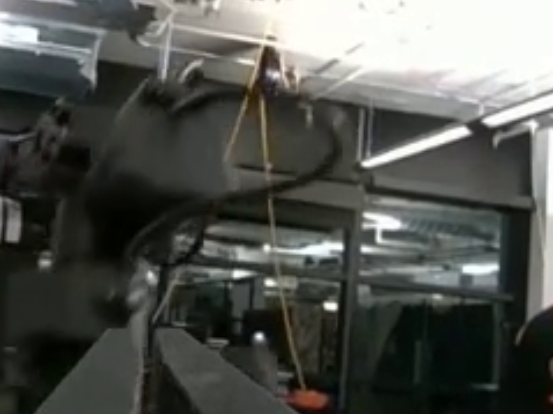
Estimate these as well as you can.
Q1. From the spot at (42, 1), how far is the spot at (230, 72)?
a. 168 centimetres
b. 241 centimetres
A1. a.

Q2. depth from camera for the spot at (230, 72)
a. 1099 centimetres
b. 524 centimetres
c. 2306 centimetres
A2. b.

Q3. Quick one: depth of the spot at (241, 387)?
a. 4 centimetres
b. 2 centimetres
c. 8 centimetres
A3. c.

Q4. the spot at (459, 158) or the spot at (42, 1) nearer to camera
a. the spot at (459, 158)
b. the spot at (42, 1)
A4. b.

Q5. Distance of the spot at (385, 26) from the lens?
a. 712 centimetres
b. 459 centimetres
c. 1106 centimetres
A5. b.

